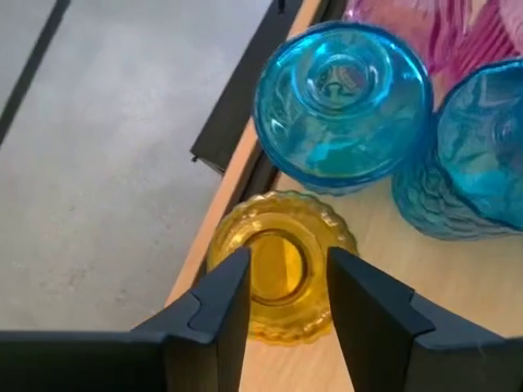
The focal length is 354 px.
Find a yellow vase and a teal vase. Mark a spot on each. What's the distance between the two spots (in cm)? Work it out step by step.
Yellow vase: pixel (280, 267), depth ≈ 11.3 cm
Teal vase: pixel (343, 106), depth ≈ 12.2 cm
Difference in the image plane ≈ 5.9 cm
Depth difference = 12.2 − 11.3 = 0.9 cm
Distance = √(difference in the image plane² + depth difference²) = √(5.9² + 0.9²) = 6.0 cm
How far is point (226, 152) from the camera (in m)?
0.618
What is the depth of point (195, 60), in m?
1.212
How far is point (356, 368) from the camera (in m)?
0.082
